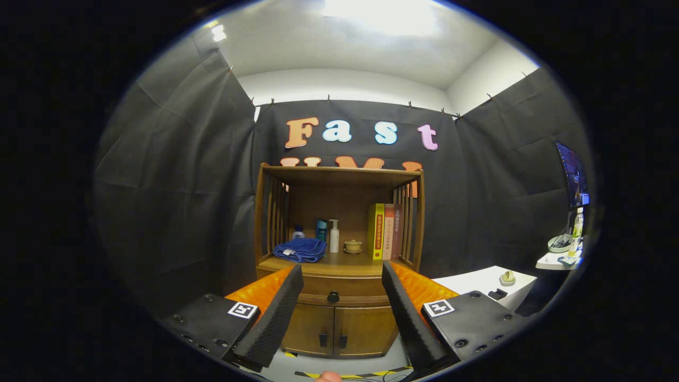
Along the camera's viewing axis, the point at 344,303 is 49.5 centimeters out.
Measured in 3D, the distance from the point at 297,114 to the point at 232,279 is 180.8 centimeters.
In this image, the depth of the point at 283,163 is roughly 146.1 centimeters.
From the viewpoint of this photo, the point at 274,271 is 53.0 centimeters away.
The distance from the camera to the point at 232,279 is 91.9 centimeters.
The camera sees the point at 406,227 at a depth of 72.3 centimeters.
